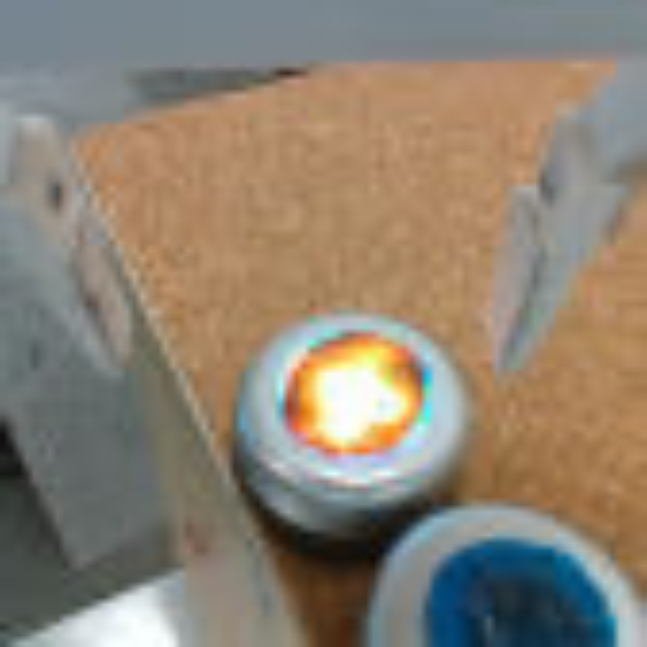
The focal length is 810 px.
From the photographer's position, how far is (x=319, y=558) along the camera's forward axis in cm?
23.2

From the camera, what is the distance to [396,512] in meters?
0.22

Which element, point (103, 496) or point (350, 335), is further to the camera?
point (103, 496)

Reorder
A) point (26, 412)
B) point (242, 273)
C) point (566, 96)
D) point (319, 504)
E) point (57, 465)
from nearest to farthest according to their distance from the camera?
point (319, 504)
point (242, 273)
point (566, 96)
point (26, 412)
point (57, 465)

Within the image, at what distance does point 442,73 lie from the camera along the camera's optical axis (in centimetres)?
41.1

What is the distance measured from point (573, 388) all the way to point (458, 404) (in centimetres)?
7.1

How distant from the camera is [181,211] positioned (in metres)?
0.34

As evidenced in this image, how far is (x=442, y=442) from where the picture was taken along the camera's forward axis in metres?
0.22

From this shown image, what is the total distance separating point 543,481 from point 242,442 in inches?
3.82

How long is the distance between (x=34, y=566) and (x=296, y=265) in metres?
1.56

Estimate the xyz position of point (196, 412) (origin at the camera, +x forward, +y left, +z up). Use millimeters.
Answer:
(275, 46, -30)

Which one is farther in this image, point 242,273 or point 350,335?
point 242,273

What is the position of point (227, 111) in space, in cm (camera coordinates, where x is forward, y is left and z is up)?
(38.9, 5.0, 10.2)

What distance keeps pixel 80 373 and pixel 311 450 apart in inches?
45.70

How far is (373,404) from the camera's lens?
22.3 cm

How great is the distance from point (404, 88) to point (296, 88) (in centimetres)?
5.3

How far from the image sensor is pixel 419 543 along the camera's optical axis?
7.84 inches

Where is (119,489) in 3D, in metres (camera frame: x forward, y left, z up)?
(1.555, 0.406, -0.315)

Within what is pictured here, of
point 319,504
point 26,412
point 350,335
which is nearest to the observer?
point 319,504

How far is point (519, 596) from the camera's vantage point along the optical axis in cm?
18.4

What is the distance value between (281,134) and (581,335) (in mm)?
167

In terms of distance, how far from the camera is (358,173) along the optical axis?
1.174 ft

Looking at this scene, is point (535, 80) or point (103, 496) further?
point (103, 496)
